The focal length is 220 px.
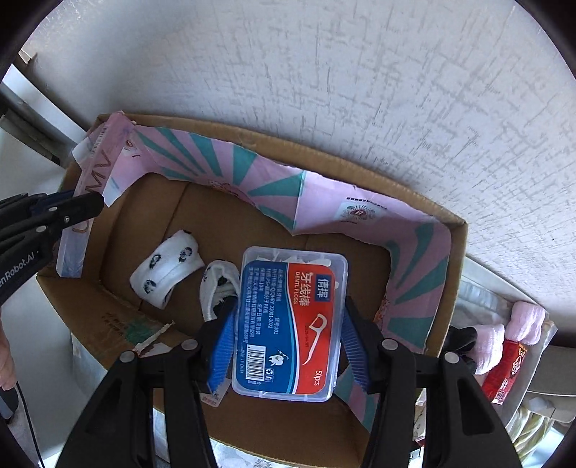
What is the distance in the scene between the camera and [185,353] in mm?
67

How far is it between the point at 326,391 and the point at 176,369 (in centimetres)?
7.5

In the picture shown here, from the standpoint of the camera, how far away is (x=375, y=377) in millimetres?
60

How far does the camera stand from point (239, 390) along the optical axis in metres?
0.092

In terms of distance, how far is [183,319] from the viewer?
0.692 ft

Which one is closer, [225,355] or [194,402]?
[194,402]

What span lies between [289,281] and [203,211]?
0.162m

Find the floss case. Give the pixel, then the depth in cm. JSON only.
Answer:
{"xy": [289, 324], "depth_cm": 10.0}

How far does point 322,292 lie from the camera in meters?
0.105

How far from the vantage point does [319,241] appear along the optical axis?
224 mm

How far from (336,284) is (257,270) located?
0.040 metres

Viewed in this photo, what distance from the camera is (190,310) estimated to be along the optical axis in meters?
0.213

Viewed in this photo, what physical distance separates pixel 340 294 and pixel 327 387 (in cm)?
4.9

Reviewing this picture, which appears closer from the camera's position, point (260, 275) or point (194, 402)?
point (194, 402)

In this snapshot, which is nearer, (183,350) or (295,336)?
(183,350)

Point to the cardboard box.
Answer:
[457,259]

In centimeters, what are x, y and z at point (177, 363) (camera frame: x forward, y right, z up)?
(6.1, -3.8, -4.3)

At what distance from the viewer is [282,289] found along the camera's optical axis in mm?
105

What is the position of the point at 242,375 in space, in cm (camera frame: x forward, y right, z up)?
(9.4, -2.2, -6.7)
